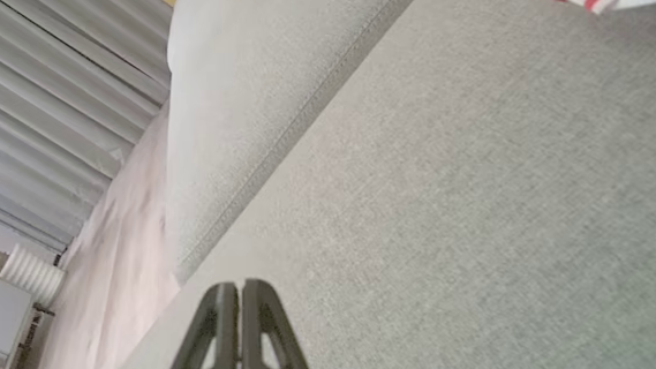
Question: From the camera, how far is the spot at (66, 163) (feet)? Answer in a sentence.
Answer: The spot at (66, 163) has a depth from the camera of 12.5ft.

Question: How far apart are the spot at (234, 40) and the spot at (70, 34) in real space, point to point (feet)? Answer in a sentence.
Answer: The straight-line distance between the spot at (234, 40) and the spot at (70, 34) is 10.2ft.

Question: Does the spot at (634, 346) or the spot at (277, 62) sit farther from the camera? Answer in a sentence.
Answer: Between the spot at (634, 346) and the spot at (277, 62), the one lying at greater depth is the spot at (277, 62).

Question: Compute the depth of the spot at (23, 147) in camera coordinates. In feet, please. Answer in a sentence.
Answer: In this image, the depth of the spot at (23, 147) is roughly 12.1ft.

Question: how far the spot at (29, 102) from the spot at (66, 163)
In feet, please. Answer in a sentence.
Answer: Taking depth into account, the spot at (29, 102) and the spot at (66, 163) are 1.5ft apart.

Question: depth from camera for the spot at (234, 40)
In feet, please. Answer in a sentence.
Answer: The spot at (234, 40) has a depth from the camera of 2.9ft.

